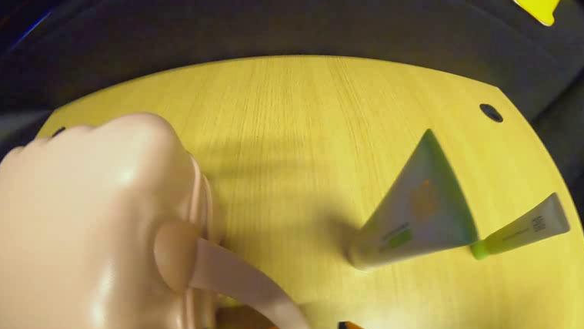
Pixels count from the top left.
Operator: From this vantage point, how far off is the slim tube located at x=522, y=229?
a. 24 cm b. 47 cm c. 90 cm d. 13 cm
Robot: d
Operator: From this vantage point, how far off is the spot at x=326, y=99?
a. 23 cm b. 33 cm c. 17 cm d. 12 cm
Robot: b
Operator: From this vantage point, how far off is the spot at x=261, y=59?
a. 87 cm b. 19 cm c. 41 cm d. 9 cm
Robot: c
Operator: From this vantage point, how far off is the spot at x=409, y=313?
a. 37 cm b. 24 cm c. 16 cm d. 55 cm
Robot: c
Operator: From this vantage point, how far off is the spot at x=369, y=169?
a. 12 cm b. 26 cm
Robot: b
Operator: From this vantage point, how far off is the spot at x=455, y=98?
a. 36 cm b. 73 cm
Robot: a
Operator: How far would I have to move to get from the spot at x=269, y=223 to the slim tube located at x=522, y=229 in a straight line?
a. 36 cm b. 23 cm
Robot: b
